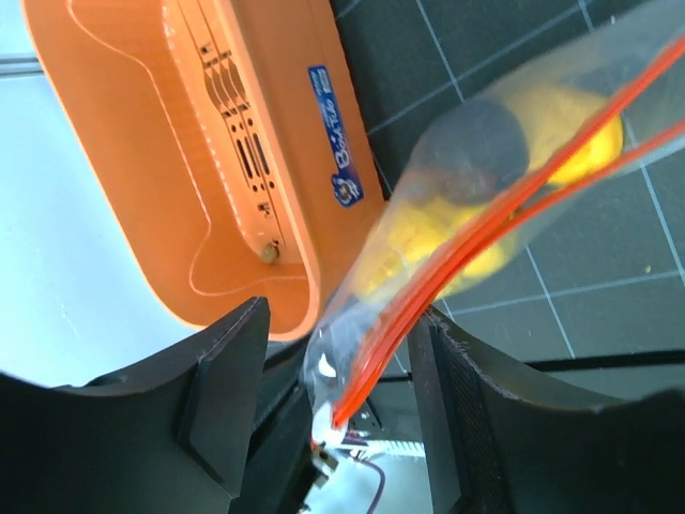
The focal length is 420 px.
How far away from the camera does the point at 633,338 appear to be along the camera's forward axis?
0.371m

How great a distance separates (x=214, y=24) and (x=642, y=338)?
53.0 cm

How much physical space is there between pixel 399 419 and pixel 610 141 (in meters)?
0.443

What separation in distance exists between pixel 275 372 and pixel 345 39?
1.116 feet

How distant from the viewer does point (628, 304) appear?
1.185 feet

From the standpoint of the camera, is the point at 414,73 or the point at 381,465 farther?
the point at 381,465

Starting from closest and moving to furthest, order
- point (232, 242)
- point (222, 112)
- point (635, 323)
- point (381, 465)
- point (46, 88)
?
point (635, 323) → point (222, 112) → point (232, 242) → point (381, 465) → point (46, 88)

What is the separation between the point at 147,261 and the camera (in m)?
0.484

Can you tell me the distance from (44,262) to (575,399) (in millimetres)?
853

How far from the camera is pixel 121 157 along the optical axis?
467mm

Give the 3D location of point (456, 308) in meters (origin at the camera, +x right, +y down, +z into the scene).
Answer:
(0.124, 0.058, 0.464)

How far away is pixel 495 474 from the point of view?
72mm

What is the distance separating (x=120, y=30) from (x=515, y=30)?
1.341 feet

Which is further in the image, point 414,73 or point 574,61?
point 414,73

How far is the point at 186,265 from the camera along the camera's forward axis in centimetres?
51.6

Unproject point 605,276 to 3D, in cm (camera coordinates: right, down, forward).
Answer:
(22.8, 1.8, 36.2)

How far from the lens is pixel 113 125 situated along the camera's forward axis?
0.460m

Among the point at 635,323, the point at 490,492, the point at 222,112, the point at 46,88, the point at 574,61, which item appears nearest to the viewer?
the point at 490,492

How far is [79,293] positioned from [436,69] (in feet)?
2.322

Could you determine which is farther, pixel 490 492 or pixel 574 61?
pixel 574 61

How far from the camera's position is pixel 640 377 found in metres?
0.380

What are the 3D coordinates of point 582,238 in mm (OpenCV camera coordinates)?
(206, -16, 360)

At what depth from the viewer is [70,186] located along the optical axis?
2.525 ft
